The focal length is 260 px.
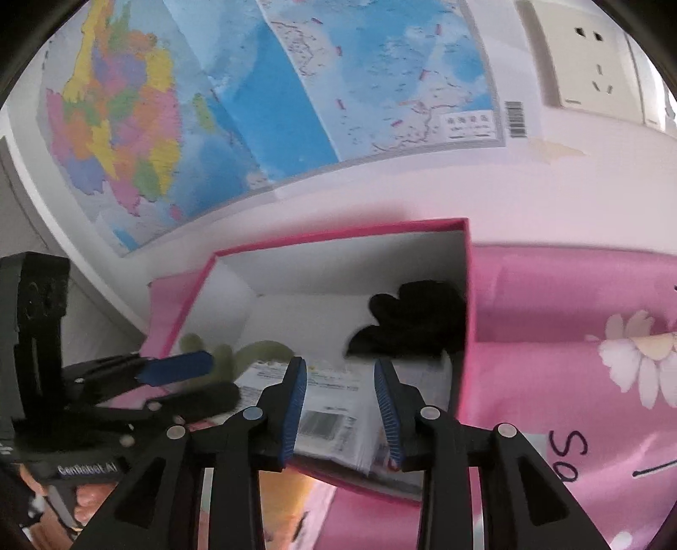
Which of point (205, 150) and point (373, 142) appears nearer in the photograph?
point (373, 142)

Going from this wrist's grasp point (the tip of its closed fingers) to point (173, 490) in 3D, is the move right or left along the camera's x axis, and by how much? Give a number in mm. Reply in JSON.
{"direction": "left", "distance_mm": 41}

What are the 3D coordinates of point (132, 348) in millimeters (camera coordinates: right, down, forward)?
(-1174, 291, 1108)

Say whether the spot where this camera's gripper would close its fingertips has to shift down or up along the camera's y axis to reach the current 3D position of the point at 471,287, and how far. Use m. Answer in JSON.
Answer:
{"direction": "up", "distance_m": 0.042}

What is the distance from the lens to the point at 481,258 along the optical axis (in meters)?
0.202

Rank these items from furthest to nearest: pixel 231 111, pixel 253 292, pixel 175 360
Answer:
pixel 253 292, pixel 231 111, pixel 175 360

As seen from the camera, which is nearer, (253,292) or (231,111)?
(231,111)

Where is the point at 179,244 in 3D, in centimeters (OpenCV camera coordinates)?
(-27.8, -9.2, 38.4)

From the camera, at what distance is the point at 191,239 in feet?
1.180

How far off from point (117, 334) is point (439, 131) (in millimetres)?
1595

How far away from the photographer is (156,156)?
0.234 m

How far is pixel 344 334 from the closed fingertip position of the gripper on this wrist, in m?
0.131

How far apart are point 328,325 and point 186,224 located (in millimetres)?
265

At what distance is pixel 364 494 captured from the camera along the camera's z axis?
9.4 cm

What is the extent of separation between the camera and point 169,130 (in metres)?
0.199

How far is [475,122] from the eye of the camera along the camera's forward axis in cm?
13.1

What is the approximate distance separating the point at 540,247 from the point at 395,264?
0.451ft

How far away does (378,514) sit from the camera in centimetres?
14.7

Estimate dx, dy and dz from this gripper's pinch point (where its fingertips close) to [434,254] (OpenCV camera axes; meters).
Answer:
(0.072, -0.070, 0.062)

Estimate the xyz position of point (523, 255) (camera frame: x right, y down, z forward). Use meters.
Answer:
(0.158, -0.036, 0.182)

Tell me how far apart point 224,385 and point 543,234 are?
0.867 feet

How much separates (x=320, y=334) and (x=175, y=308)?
0.386 m

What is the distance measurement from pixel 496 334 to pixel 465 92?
0.644 feet

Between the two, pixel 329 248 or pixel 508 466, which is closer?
pixel 508 466

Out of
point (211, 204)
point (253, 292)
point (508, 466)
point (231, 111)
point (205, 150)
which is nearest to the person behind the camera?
point (508, 466)

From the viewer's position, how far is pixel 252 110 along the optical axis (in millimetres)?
171

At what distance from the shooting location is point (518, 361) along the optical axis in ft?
0.579
